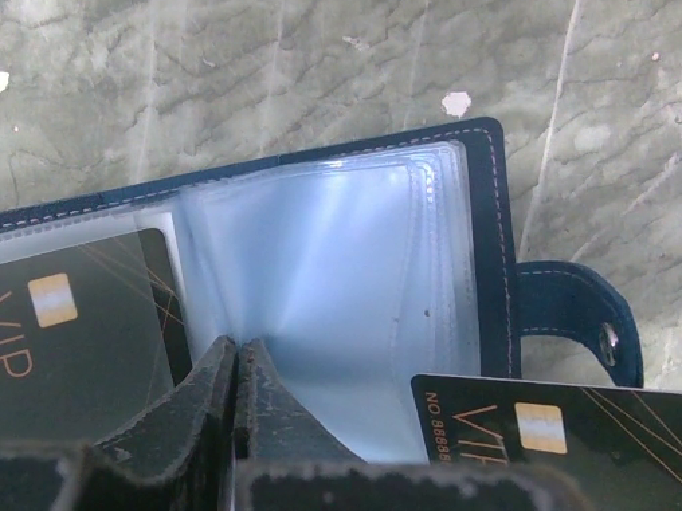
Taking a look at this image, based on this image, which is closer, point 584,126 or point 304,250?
point 304,250

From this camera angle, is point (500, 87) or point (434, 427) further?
point (500, 87)

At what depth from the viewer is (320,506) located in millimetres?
32

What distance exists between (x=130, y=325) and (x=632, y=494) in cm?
10.9

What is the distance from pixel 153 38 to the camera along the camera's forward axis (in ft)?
0.432

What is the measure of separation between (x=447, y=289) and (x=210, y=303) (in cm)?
5.8

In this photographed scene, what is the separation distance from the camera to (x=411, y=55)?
5.83 inches

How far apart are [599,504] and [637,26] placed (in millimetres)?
119

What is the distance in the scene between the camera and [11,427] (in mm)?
124

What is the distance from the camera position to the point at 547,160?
0.163 m

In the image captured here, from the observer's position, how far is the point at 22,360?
0.122 meters

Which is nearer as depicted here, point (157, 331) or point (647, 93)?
point (157, 331)

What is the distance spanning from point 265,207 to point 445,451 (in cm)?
6.8

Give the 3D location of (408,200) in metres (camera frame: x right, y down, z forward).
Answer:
(0.015, -0.013, 0.139)

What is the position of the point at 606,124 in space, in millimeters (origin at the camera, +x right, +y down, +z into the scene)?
(70, -35, 165)

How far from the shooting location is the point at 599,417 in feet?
0.363

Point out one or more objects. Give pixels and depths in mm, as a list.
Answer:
- card holder (489, 224): 158 mm

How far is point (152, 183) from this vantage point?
136 millimetres
